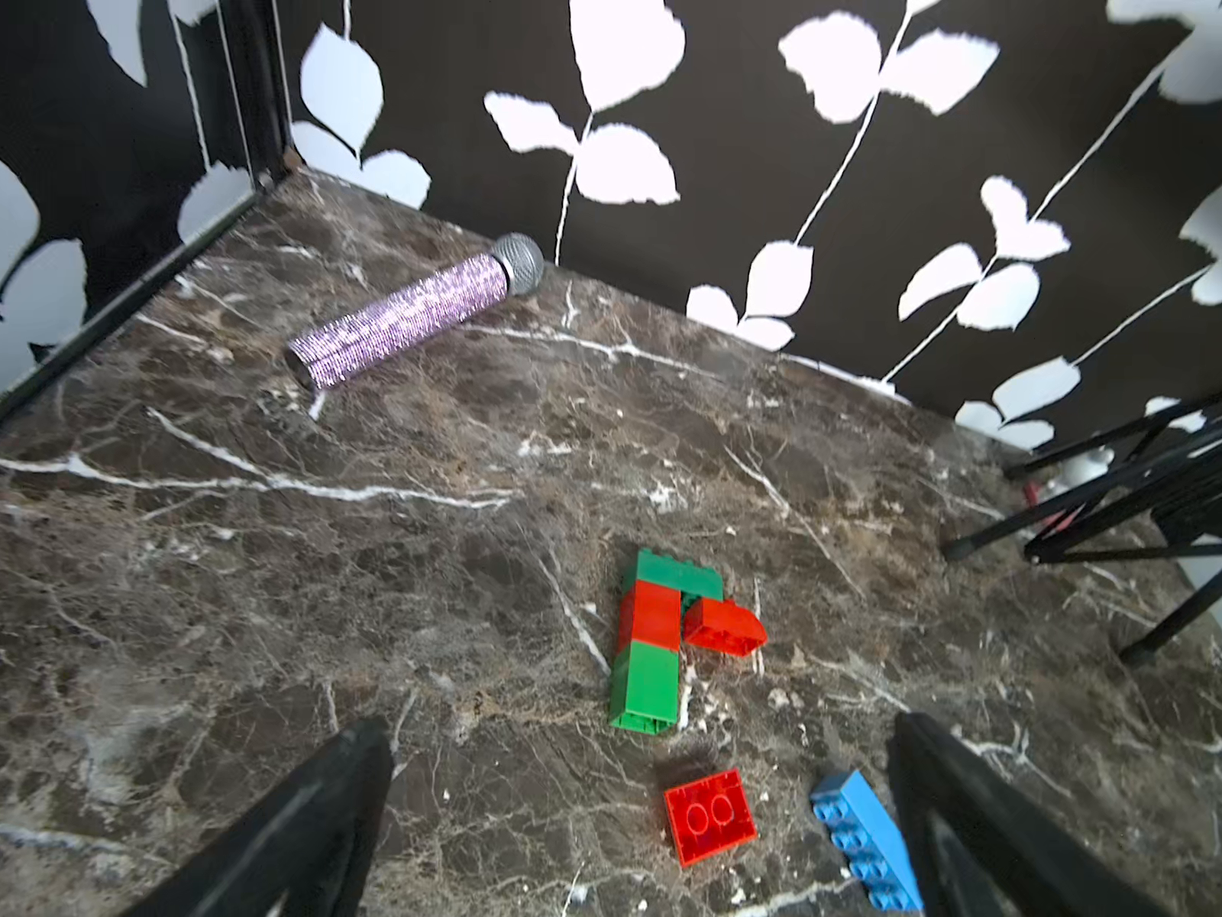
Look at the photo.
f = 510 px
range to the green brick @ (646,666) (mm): 305
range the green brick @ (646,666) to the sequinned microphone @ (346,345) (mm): 286
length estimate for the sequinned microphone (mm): 230
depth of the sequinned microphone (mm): 361
